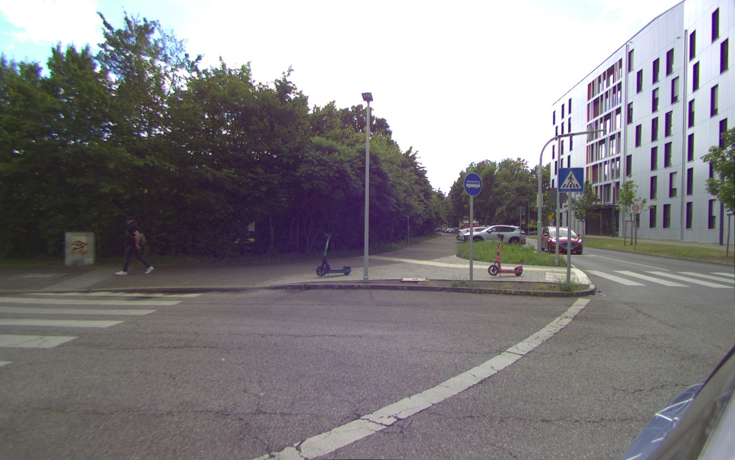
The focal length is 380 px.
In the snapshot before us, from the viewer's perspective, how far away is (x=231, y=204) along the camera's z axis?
1569cm

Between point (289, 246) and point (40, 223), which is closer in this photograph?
point (40, 223)

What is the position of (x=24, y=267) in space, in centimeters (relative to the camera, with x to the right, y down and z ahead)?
(-1081, 130, 1215)

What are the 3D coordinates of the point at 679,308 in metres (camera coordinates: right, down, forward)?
(6.01, 1.51, 7.21)

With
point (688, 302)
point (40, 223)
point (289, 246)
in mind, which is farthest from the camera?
point (289, 246)

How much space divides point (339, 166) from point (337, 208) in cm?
326

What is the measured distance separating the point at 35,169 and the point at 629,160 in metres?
50.9

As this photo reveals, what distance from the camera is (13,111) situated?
38.7 ft

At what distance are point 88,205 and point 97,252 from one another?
6.52ft

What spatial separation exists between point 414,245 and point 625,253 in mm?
12151

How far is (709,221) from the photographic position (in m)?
30.0

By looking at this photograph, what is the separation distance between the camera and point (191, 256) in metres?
16.3

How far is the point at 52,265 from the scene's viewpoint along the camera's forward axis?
12994mm

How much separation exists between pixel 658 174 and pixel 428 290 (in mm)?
40237

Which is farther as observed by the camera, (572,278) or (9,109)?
(9,109)

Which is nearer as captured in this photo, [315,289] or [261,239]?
[315,289]

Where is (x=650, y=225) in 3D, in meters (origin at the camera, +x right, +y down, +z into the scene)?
(29.35, -0.05, 38.79)

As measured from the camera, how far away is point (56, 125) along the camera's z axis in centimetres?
1329

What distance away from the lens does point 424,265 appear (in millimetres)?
13743

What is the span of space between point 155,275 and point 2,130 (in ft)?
23.5

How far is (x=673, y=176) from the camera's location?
35.4m

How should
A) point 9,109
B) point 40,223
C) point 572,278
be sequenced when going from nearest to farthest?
1. point 572,278
2. point 9,109
3. point 40,223

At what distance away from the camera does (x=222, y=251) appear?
16.3 m
